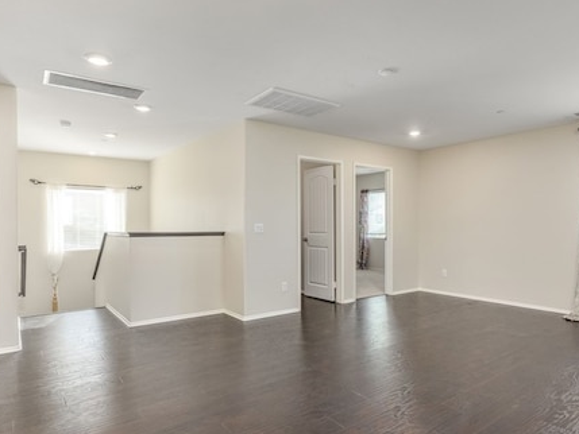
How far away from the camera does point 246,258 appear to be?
5.01m

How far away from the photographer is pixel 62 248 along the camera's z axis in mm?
7546

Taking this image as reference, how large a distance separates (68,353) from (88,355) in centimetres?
20

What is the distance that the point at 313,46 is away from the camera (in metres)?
2.93

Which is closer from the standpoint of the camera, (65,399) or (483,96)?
(65,399)

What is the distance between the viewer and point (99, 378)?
3238mm

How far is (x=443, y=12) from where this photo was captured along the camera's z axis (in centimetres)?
239

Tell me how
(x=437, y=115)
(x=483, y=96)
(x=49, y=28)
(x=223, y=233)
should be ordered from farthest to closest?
(x=223, y=233) > (x=437, y=115) > (x=483, y=96) > (x=49, y=28)

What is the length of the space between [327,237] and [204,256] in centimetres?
188

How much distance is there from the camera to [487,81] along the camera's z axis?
3478 millimetres

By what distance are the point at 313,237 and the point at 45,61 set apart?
13.6 feet

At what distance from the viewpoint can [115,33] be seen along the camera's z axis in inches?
111

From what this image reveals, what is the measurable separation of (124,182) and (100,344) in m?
4.70

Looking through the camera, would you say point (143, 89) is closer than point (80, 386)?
No

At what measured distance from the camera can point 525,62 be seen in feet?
10.0

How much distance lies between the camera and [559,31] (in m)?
2.54

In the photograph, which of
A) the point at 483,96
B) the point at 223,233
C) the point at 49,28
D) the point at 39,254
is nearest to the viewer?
the point at 49,28

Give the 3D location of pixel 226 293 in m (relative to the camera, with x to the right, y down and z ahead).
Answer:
(-0.86, 1.07, 5.48)

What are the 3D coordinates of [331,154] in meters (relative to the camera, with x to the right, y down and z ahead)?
(0.65, -0.94, 5.81)

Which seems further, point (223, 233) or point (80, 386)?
point (223, 233)

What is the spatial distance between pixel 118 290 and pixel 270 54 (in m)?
3.92

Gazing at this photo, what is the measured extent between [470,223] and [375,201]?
12.9 ft

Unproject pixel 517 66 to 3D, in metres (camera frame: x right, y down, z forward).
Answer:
(1.94, -1.28, 3.13)
